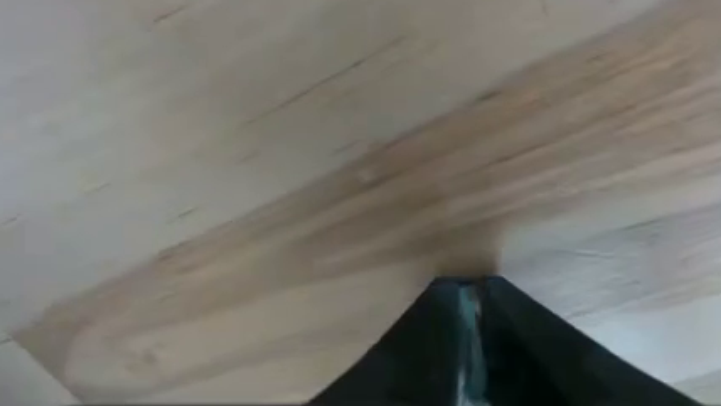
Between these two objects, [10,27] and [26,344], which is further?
[26,344]

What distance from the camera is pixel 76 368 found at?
0.440ft

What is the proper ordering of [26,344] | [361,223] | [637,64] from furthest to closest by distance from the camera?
[26,344]
[361,223]
[637,64]

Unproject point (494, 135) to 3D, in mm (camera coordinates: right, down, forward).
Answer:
(24, -12, 94)

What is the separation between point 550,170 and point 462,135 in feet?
0.058

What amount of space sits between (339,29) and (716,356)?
111 mm

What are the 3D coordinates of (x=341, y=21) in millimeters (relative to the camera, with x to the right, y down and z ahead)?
(-3, -28, 86)

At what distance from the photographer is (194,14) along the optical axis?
88mm

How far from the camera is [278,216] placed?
10.6 cm

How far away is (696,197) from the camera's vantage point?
0.096 meters

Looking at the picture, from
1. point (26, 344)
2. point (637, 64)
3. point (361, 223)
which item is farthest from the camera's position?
point (26, 344)

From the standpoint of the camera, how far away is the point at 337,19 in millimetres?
86

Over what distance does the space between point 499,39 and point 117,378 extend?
0.378 ft

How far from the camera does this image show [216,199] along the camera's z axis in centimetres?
10.6

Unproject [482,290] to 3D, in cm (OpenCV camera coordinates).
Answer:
(2.3, 1.6, 10.0)

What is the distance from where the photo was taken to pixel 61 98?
0.320 feet

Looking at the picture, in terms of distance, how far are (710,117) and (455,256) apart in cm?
5.3

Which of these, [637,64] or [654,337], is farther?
[654,337]

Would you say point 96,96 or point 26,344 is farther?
point 26,344

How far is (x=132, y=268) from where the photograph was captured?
0.116 m

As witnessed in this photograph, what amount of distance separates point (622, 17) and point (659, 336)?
0.241 feet

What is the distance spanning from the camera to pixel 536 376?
0.068 metres

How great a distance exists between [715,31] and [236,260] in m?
0.095
